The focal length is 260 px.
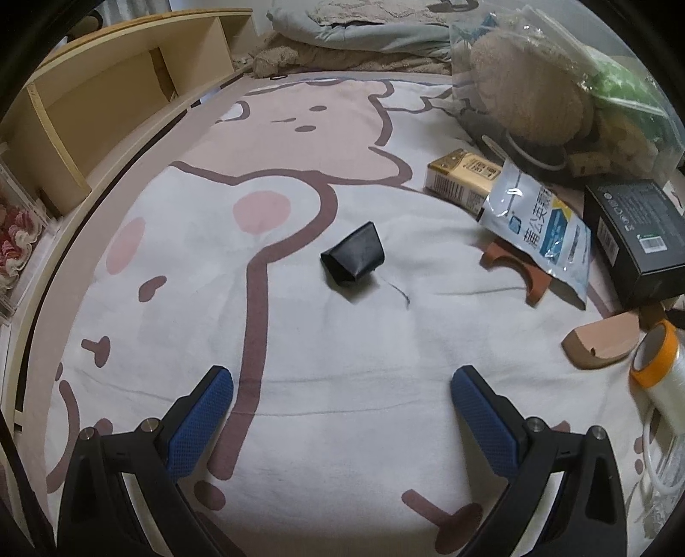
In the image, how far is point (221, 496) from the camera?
2.95 inches

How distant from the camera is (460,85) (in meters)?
0.246

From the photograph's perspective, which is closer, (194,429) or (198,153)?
(194,429)

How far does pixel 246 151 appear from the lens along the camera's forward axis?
22.4 cm

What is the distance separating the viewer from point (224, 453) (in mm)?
87

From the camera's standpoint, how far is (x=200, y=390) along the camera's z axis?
8.4 cm

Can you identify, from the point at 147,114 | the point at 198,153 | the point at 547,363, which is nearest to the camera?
the point at 547,363

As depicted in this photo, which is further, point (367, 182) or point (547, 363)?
point (367, 182)

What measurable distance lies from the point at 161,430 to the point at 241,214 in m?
0.146

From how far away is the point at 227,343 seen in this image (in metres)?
0.116

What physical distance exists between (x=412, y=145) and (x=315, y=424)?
260 mm

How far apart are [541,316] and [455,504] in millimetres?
108

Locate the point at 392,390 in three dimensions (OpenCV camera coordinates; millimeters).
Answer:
(22, 41, 103)

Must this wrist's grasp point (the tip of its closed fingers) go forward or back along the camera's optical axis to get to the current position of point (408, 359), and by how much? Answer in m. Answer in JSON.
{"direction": "back", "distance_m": 0.019}

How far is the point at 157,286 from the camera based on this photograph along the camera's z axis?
13.5 centimetres

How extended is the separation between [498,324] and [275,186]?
0.177 metres

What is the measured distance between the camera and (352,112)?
28.6 cm

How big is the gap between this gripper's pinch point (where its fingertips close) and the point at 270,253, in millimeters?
73

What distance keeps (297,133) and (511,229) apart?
0.781 ft

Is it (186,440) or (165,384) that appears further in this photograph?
(165,384)

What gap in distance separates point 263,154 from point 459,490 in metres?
0.281

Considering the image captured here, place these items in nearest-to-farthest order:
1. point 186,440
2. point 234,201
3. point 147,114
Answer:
point 186,440
point 234,201
point 147,114

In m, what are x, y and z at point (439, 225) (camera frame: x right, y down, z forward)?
(0.064, -0.044, 0.158)

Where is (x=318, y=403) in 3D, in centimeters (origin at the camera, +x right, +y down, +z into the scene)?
(-0.9, 4.5, 10.1)

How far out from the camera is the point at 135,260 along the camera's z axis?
0.462 feet

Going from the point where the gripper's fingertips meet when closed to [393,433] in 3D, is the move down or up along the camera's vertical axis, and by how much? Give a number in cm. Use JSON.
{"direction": "down", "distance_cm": 2.1}

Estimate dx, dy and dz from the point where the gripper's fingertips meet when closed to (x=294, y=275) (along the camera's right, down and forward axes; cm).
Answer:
(-2.4, -4.4, 0.9)
